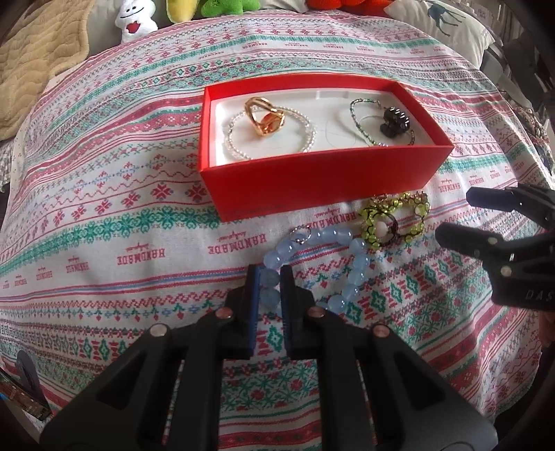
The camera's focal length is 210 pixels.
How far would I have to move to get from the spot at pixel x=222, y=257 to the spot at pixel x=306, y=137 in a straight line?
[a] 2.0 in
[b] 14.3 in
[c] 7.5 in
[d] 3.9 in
d
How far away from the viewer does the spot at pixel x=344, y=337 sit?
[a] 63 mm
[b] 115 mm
a
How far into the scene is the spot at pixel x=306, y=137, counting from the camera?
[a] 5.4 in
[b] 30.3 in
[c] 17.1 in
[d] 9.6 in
a
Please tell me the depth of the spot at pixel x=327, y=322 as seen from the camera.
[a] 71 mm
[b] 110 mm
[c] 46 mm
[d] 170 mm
a
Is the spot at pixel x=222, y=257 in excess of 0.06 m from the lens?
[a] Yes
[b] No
a
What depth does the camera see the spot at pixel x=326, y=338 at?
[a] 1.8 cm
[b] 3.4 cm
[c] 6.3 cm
c
